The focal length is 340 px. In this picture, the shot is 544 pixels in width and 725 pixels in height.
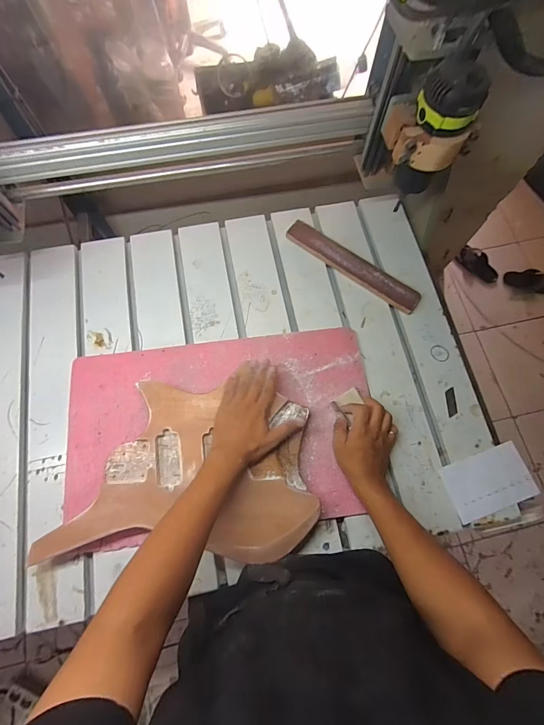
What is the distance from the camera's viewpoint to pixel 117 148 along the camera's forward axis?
1.794 ft

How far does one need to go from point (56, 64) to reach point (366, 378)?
94.3 cm

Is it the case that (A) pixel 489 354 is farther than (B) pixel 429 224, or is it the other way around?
(A) pixel 489 354

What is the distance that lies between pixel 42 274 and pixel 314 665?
2.594 feet

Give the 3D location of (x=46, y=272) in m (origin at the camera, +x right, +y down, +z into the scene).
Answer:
(-0.468, -0.186, 0.703)

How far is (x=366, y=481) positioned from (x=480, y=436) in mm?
254

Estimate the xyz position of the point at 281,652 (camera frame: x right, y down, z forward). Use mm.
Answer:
(8, 254, 297)

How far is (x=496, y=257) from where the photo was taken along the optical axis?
156.7 centimetres

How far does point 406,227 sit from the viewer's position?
74.6 cm

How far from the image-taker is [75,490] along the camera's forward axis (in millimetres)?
569

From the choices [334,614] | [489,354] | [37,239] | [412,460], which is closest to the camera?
[334,614]

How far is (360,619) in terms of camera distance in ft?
1.06

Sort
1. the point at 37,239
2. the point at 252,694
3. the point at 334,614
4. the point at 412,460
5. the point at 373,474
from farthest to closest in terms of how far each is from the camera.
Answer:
1. the point at 37,239
2. the point at 412,460
3. the point at 373,474
4. the point at 334,614
5. the point at 252,694

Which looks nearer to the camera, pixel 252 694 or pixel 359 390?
pixel 252 694

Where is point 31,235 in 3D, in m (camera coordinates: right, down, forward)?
(-0.647, -0.341, 0.913)

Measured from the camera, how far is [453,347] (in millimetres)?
660

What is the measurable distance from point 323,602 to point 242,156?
27.36 inches

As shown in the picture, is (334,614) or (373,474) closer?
(334,614)

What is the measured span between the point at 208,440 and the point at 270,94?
0.85 m

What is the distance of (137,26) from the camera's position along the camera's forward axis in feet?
3.18

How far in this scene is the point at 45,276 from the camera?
70.0cm

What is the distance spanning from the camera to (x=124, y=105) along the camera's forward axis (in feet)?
2.71

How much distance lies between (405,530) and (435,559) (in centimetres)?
4.7
